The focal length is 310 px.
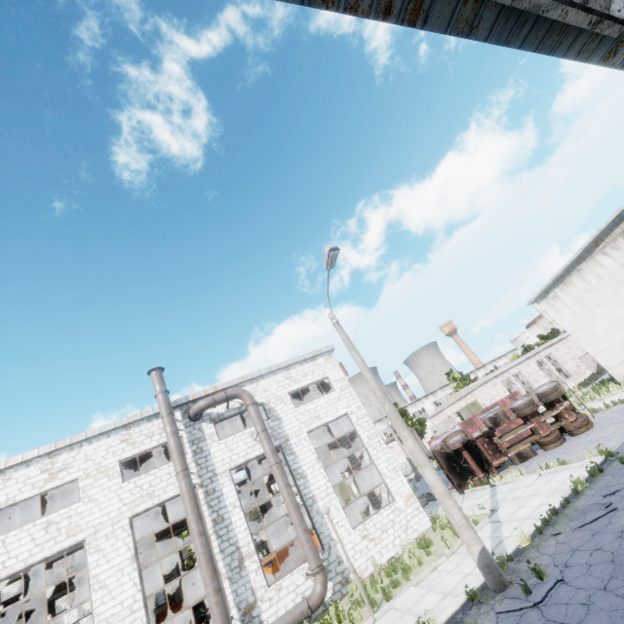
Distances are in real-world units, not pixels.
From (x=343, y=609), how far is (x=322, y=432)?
1362 centimetres

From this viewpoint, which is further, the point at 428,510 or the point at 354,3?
the point at 428,510

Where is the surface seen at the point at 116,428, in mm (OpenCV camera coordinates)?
(-9770, 5823, 15594)

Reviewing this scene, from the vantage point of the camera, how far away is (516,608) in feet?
22.1

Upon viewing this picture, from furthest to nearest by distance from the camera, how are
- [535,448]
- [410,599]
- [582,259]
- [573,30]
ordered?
[582,259] > [535,448] > [410,599] > [573,30]

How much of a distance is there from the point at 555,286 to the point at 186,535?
6461 cm

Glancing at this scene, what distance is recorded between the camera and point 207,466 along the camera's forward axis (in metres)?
15.6

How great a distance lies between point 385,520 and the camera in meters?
15.9

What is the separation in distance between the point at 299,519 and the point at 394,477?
604 cm

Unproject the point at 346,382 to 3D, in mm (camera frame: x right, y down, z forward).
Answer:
(2233, 4560, 20125)

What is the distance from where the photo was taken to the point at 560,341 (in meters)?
37.9

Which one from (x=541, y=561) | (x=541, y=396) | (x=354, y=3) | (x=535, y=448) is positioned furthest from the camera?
(x=535, y=448)

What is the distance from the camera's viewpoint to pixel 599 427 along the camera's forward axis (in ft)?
52.6

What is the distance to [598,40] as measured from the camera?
5.78 m

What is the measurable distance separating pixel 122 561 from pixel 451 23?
1928 centimetres

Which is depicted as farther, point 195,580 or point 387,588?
point 195,580

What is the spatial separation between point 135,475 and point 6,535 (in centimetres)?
883

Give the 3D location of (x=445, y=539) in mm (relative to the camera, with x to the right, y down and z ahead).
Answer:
(5235, 8956, 12273)

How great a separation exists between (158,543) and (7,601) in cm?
1045

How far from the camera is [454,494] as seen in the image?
19.3 meters

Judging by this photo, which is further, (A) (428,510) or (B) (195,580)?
(B) (195,580)

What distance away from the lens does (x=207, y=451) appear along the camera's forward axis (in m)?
16.0

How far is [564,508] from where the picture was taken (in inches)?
392
